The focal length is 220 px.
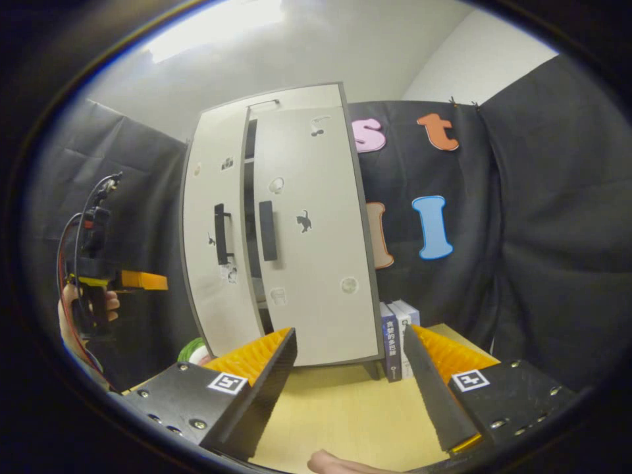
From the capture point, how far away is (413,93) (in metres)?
1.500

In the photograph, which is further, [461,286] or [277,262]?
[461,286]

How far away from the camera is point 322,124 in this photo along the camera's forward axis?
19.79 inches

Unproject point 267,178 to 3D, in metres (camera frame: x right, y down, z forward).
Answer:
(-0.123, -0.164, 0.495)

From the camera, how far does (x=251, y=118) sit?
0.571 metres

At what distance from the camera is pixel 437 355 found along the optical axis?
84 mm

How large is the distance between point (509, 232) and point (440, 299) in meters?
0.526

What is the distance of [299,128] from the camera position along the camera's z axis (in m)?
0.502

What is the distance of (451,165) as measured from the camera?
0.826m

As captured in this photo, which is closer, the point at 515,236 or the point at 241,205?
the point at 241,205

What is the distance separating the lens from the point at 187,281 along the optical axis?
52.7 centimetres

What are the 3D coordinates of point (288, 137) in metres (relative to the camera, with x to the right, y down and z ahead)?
(-0.084, -0.299, 0.501)

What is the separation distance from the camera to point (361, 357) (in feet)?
1.532

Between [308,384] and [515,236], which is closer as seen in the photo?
[308,384]

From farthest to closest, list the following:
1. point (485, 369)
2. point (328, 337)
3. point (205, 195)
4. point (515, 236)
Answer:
1. point (515, 236)
2. point (205, 195)
3. point (328, 337)
4. point (485, 369)

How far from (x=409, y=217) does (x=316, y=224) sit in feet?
1.819

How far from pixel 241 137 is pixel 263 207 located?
11.45 inches

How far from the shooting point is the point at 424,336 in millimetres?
109

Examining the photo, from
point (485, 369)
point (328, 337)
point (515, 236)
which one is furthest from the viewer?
point (515, 236)

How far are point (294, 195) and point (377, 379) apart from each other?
63.1cm

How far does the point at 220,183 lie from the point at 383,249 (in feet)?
2.266

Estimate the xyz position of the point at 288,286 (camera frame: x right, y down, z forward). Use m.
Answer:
(-0.068, 0.129, 0.479)

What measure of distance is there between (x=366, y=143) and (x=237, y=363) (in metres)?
1.061
